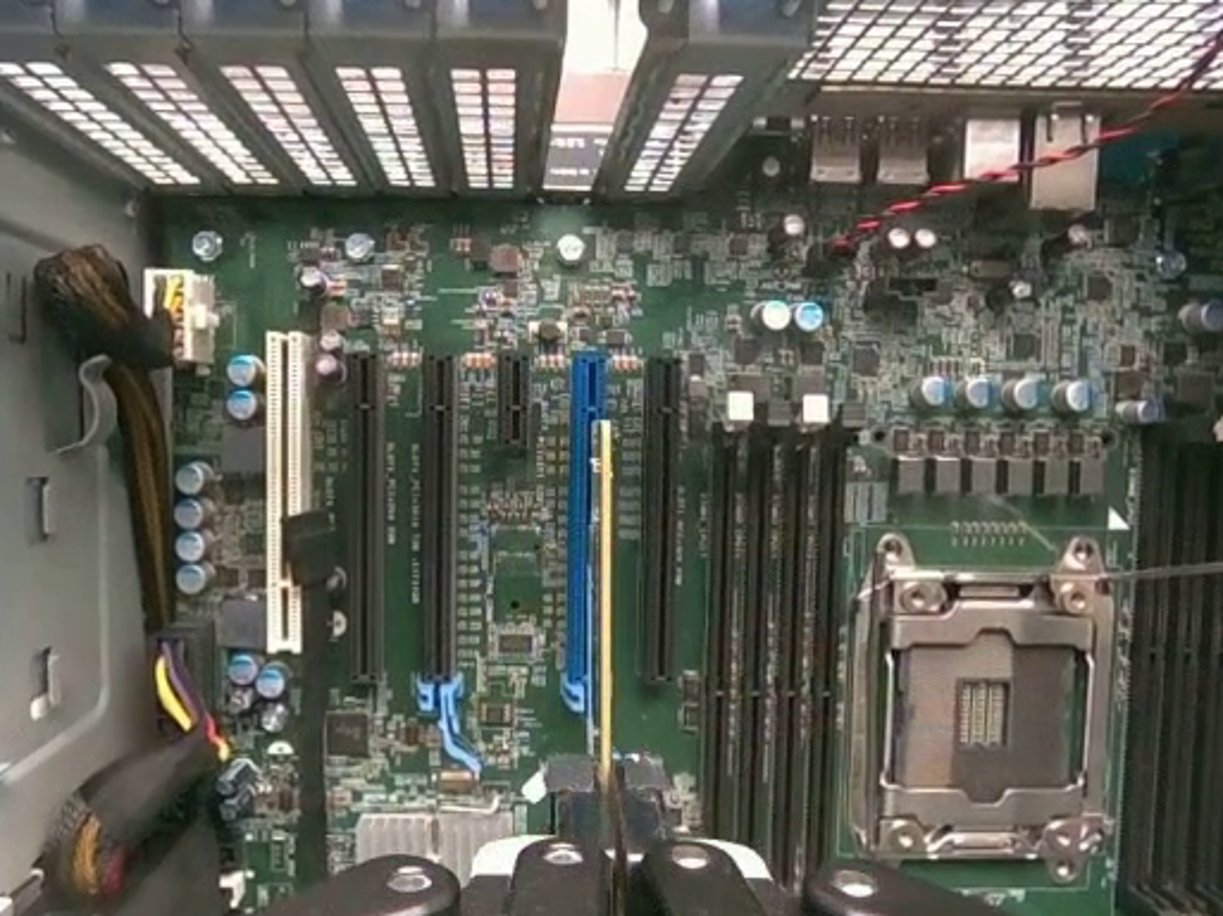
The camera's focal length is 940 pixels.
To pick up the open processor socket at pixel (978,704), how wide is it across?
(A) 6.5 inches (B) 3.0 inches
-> B
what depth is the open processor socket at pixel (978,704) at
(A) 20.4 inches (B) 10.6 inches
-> B
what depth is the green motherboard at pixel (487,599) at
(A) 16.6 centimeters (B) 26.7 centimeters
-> B
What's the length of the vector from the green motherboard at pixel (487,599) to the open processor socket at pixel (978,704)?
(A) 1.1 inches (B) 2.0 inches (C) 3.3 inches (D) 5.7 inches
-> D
